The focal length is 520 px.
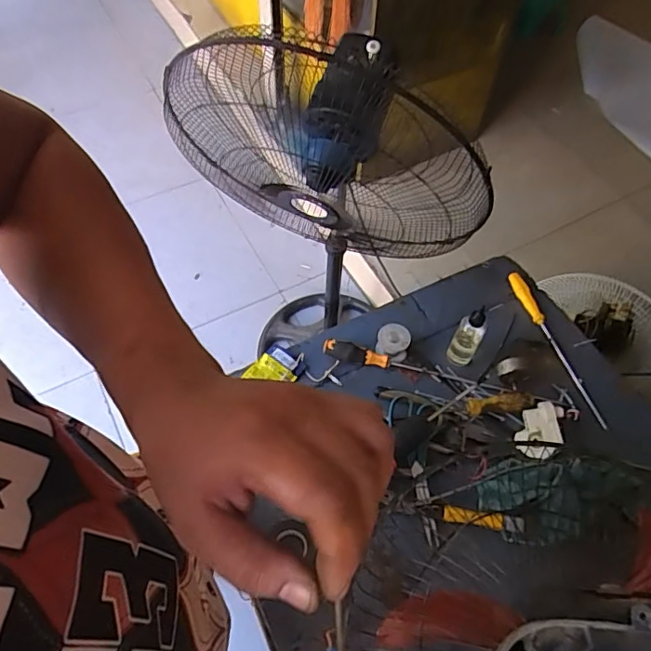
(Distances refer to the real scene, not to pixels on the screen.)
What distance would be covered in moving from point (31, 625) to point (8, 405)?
9.8 cm

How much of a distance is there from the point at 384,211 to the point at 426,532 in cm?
55.9

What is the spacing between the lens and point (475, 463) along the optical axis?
74.3cm

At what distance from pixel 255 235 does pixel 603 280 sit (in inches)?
43.41

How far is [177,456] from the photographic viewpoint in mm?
243

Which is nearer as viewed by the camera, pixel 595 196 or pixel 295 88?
pixel 295 88

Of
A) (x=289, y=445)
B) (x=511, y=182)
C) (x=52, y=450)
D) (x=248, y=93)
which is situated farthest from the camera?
(x=511, y=182)

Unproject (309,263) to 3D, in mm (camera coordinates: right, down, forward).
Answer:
(-54, -207, 1743)

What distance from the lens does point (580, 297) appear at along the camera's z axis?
138.6 centimetres

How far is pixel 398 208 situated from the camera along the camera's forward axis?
928mm

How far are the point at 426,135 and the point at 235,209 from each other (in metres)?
1.225

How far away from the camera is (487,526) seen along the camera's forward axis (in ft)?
2.302

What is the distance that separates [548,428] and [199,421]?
65.5 centimetres

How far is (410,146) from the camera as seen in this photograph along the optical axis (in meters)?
0.754

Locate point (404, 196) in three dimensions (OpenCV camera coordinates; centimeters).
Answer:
(13.5, -22.2, 89.7)

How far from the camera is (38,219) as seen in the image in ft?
1.073

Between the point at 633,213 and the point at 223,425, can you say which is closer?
the point at 223,425

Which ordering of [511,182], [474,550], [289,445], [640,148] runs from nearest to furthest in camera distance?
[289,445], [474,550], [511,182], [640,148]

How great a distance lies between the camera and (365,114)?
0.715 m

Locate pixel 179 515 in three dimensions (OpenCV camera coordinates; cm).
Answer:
(-6.5, 8.4, 23.1)

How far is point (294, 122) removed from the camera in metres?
0.776

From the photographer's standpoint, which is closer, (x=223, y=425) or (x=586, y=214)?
(x=223, y=425)

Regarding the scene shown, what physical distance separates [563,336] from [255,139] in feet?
1.971
